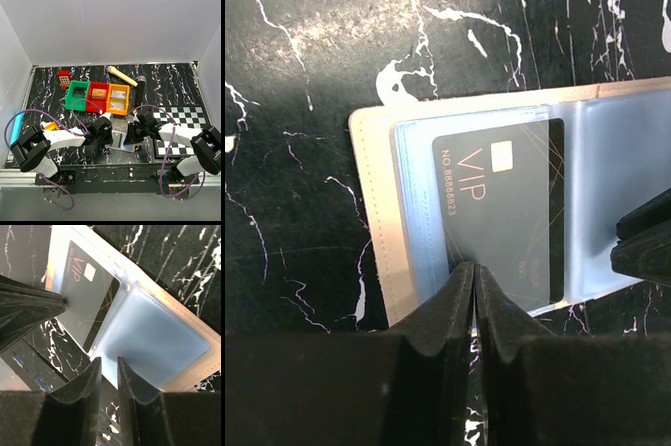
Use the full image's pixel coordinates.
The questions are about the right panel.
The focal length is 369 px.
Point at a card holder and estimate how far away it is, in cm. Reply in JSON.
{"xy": [621, 150], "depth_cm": 16.6}
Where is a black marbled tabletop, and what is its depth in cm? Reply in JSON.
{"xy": [278, 234], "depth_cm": 12.7}
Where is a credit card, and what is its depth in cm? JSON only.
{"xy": [503, 216], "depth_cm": 15.2}
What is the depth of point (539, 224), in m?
0.160
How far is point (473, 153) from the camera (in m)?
0.140
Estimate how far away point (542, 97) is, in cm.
14.8
